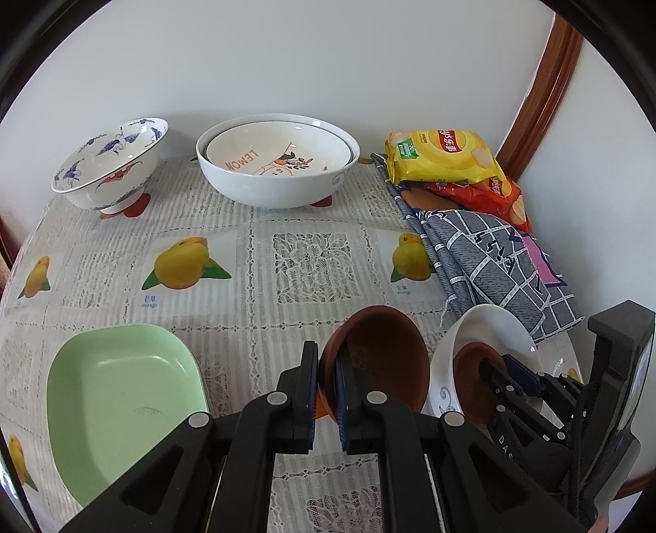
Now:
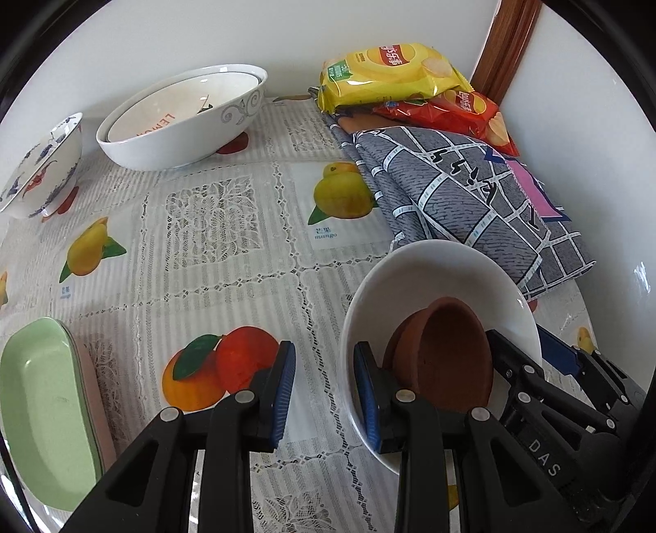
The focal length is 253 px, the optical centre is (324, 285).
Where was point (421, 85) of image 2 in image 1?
[468, 173]
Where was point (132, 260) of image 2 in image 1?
[239, 286]
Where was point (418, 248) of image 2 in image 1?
[477, 311]
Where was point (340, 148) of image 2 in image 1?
[404, 219]
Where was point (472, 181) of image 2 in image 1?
[499, 258]
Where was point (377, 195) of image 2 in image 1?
[437, 264]
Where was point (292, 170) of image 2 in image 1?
[376, 235]
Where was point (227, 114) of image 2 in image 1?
[337, 178]
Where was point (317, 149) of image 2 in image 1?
[388, 217]
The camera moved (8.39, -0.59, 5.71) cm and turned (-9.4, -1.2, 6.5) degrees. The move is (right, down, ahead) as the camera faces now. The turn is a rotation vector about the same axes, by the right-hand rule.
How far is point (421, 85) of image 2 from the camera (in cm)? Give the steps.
Match in image 1: (468, 173)
Lens distortion: too large to triangulate
Estimated depth ≈ 20.2 cm
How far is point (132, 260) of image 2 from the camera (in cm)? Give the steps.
Match in image 1: (239, 286)
Lens distortion: too large to triangulate
Estimated depth ≈ 16.2 cm
